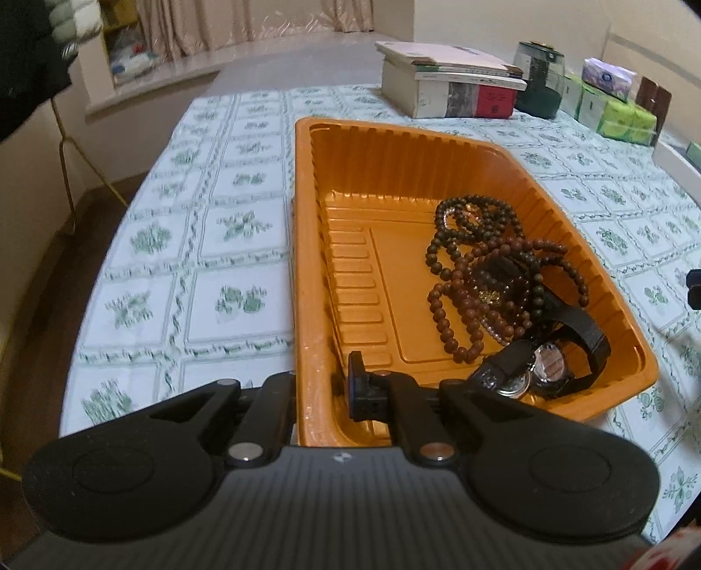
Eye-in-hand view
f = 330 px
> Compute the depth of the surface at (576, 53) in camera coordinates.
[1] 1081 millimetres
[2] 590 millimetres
[1]
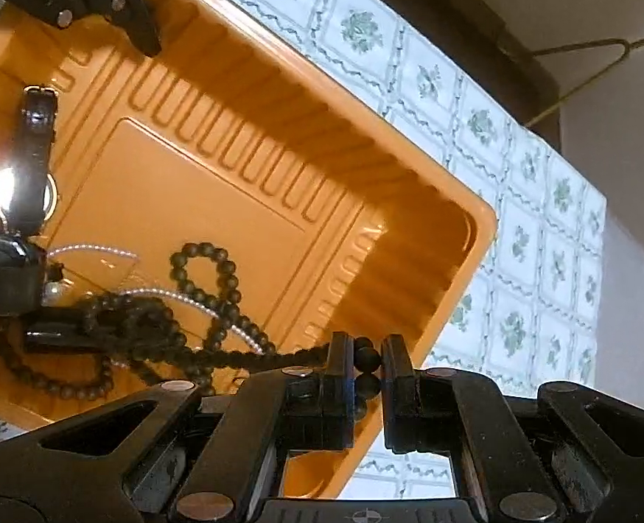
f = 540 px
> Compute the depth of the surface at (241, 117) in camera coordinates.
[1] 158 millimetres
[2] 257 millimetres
[2]
